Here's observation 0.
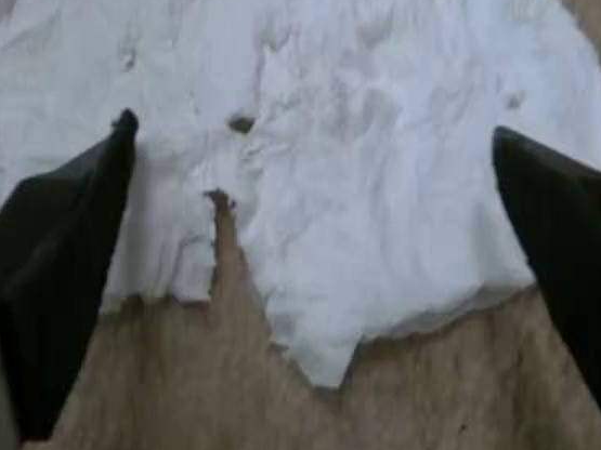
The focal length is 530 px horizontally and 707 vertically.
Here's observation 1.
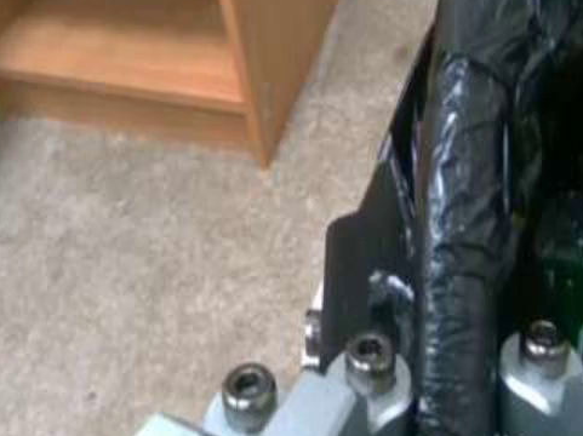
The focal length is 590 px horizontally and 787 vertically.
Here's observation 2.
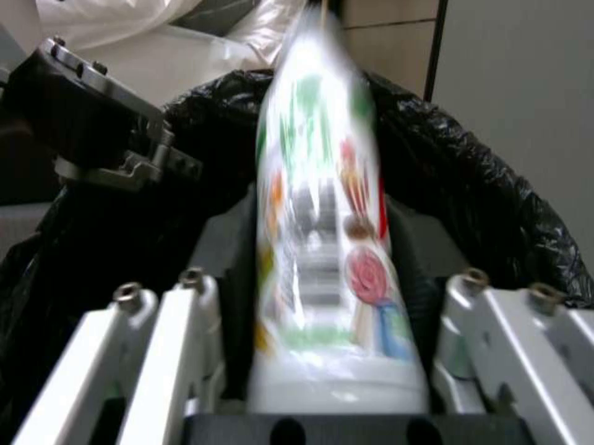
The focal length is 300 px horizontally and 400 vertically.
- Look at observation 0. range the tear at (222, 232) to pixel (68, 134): 5cm.
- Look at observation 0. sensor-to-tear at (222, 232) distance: 15cm.
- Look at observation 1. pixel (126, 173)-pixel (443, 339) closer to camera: Pixel (443, 339).
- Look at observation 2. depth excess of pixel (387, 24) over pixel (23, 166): 29cm.
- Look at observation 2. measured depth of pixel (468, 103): 76cm.
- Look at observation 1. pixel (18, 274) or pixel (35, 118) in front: Pixel (18, 274).
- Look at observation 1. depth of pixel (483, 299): 9cm.
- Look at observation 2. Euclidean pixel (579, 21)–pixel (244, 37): 81cm.
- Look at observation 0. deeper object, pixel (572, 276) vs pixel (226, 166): Pixel (226, 166).
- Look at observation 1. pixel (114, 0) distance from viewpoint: 76cm.
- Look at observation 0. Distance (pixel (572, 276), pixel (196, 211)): 9cm.
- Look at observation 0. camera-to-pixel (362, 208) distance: 15cm.
